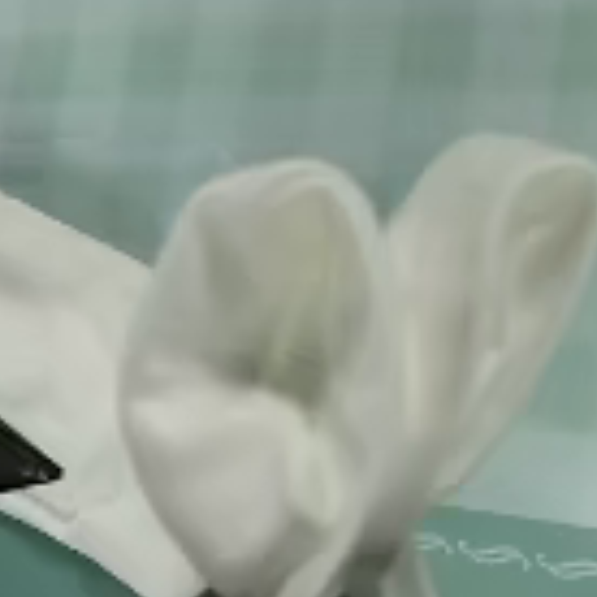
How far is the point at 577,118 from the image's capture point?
46.2cm

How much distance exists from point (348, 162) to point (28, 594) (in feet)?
0.95

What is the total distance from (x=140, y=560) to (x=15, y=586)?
0.293 feet

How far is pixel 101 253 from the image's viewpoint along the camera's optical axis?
1.751ft

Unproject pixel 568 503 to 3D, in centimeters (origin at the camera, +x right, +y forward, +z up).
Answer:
(11.6, 42.3, -8.8)

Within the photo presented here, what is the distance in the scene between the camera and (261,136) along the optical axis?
52.4cm

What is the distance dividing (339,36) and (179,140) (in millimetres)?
99

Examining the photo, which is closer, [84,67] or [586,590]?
[586,590]

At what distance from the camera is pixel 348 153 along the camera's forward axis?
50.2 centimetres

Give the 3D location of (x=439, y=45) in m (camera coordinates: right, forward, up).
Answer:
(0.068, 0.498, 0.121)

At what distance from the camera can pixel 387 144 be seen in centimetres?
49.5

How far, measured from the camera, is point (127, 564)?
496mm

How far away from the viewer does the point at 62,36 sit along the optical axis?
23.32 inches

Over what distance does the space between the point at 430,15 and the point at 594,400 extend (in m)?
0.21

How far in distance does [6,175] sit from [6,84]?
0.06m

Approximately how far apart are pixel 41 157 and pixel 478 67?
0.25 metres

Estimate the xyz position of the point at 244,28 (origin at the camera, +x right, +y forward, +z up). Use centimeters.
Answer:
(-2.9, 54.6, 14.3)

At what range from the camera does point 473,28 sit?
493mm

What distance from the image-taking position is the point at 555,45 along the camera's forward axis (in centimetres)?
47.5

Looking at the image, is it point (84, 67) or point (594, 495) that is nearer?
point (594, 495)

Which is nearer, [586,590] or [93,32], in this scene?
[586,590]
